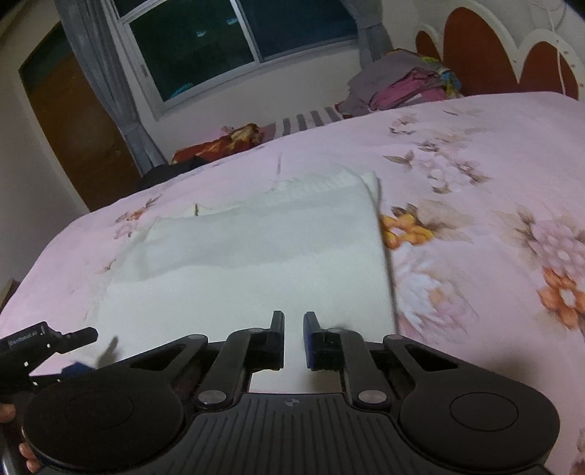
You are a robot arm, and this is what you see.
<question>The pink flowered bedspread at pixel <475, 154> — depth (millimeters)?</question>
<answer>The distance from the camera to the pink flowered bedspread at pixel <475, 154> is 321 mm.</answer>
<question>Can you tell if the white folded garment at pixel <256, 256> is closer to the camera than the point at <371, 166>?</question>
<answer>yes</answer>
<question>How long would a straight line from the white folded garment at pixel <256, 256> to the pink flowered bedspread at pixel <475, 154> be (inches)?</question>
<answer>The Euclidean distance from the white folded garment at pixel <256, 256> to the pink flowered bedspread at pixel <475, 154> measures 14 in.</answer>
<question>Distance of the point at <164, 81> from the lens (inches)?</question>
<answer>The estimated depth of the point at <164, 81> from the camera is 62 in.</answer>
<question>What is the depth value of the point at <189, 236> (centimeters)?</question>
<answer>Seen from the camera, the point at <189, 236> lies at a depth of 38 cm.</answer>
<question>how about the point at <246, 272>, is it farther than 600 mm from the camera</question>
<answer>no</answer>
